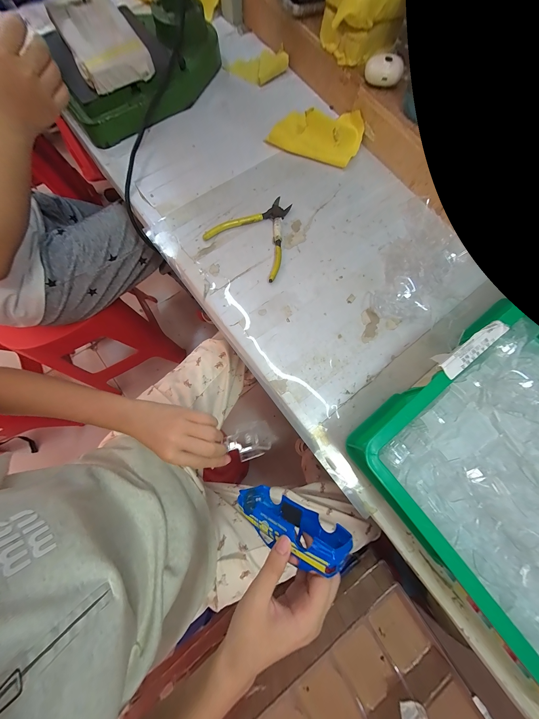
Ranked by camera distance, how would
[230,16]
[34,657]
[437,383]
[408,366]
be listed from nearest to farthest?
[34,657]
[437,383]
[408,366]
[230,16]

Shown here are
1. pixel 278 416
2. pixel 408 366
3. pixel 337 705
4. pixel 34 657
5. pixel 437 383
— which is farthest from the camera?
pixel 278 416

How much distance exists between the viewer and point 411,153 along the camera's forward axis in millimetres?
394

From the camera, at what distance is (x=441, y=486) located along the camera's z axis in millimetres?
287

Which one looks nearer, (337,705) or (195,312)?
(337,705)

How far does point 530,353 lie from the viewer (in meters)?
0.328

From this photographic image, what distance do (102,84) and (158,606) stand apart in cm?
76.2

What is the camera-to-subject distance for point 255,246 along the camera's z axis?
37.9cm

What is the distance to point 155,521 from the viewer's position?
33.7 cm

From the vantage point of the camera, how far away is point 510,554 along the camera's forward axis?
0.884ft

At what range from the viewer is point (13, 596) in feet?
0.549

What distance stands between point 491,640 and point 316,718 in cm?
39.8

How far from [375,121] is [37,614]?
75.1 cm

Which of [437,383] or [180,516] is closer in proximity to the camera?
[437,383]

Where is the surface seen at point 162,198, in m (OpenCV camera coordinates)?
(-0.184, -0.276, 0.396)

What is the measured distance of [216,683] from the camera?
0.196 metres

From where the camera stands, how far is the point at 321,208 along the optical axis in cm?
40.6

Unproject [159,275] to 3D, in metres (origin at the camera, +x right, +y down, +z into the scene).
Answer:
(-0.503, -0.383, 1.054)

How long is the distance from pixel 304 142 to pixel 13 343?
30.99 inches

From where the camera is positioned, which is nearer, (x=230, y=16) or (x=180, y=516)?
(x=180, y=516)

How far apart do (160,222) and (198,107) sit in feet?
0.930

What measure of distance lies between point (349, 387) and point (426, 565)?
23.7 centimetres

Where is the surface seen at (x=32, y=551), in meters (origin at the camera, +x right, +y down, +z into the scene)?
(-0.192, 0.156, 0.186)
